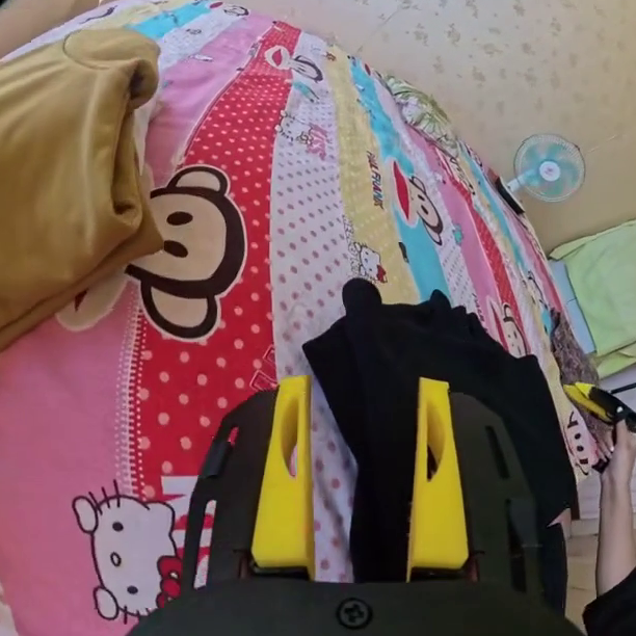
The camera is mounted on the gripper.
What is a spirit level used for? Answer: A spirit level is used to check whether a surface is perfectly horizontal or vertical.
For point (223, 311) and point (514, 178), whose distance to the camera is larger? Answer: Point (514, 178)
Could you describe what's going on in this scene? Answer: A gripper with yellow fingers is positioned over a black piece of cloth on a colorful bed covered in cartoon characters. A folded mustard-brown fabric item lies to the left, and a fan stands near the patterned wall. On the right, a person's arm reaches in next to another yellow-and-black tool.
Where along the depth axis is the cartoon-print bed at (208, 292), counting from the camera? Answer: 22.8 cm
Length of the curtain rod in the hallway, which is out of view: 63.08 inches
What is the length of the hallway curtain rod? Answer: The hallway curtain rod is 63.08 inches long.
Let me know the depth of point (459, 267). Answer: 52.3 cm
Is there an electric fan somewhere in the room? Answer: Yes, there is a fan near the wall on the right.
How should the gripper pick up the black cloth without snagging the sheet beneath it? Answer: Pinch a raised fold, lift gently
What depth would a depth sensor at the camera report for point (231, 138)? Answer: 33.4 cm
